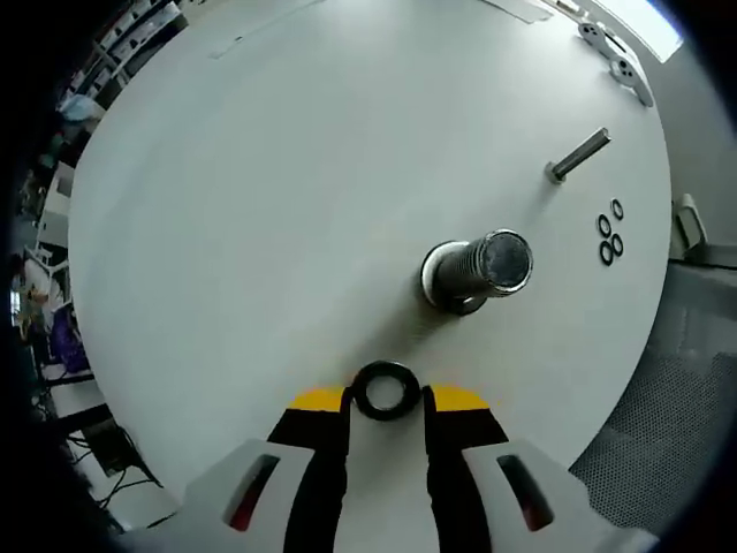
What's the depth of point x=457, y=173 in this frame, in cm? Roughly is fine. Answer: 13 cm
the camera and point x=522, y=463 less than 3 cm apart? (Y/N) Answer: N
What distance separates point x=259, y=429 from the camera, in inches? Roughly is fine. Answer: 5 in
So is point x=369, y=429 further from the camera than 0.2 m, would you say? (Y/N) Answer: N
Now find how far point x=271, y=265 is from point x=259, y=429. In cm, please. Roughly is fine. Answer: 11 cm
